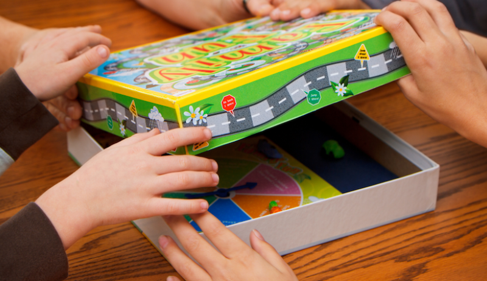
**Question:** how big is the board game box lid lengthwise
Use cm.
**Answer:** About 29.0 centimeters, I think.

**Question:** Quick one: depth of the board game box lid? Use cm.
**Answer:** The depth is 56.5 centimeters.

